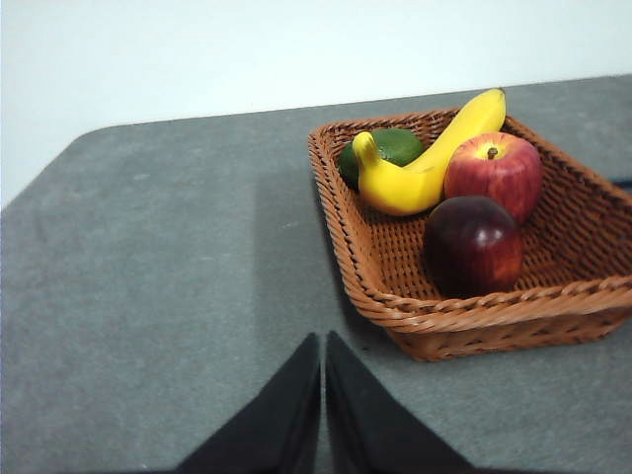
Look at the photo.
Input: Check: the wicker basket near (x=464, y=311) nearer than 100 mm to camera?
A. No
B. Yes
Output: A
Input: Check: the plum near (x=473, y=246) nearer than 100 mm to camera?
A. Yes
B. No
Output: B
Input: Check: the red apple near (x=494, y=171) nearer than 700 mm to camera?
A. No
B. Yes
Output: B
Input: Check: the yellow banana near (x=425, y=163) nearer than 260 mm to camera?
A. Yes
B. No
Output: B
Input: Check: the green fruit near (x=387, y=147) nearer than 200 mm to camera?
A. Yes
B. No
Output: B
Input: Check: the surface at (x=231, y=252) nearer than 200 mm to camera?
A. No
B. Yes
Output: A
